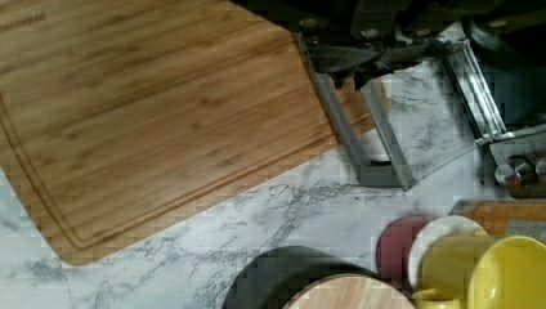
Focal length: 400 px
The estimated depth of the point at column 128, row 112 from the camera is 42 cm.
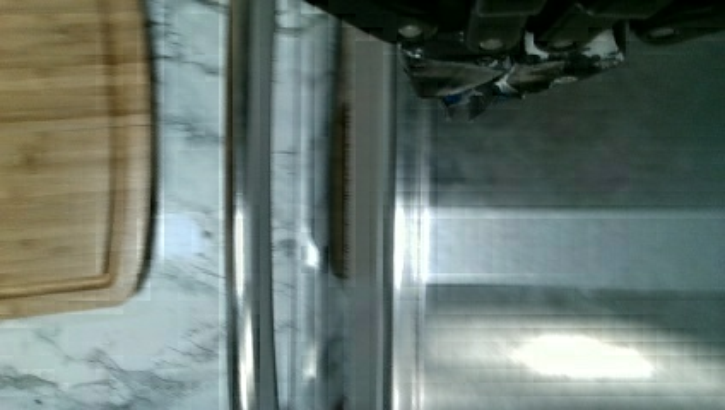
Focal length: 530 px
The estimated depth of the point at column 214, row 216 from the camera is 40 cm.
